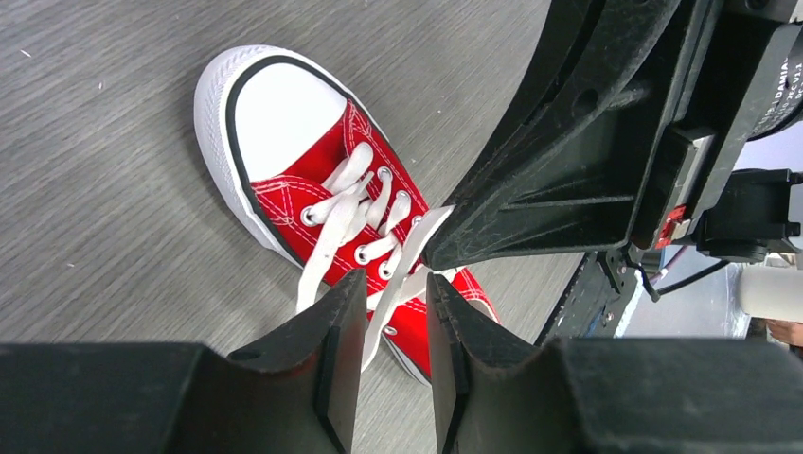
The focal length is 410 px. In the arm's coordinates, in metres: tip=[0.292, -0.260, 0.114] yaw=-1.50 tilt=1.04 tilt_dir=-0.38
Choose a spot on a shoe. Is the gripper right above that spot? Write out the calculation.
Shoe: at (319, 189)
Going straight down, the gripper lands at: (305, 266)
Offset right in the picture ≈ -0.004 m
Offset up in the picture ≈ 0.037 m
Picture right, in the arm's axes = (cos(yaw), sin(yaw)) = (cos(-1.50), sin(-1.50)) = (0.071, -0.997)
Picture up, in the arm's axes = (-sin(yaw), cos(yaw)) = (0.997, 0.071)
Move = offset right × picture right + offset up × picture up = -0.004 × (0.071, -0.997) + 0.037 × (0.997, 0.071) = (0.037, 0.007) m
New position = tip + move = (0.292, -0.260) + (0.037, 0.007) = (0.329, -0.253) m
Length of the move = √(0.037² + 0.007²) = 0.038 m
Lined up (within 0.02 m)? 0.038 ≥ 0.02, so no
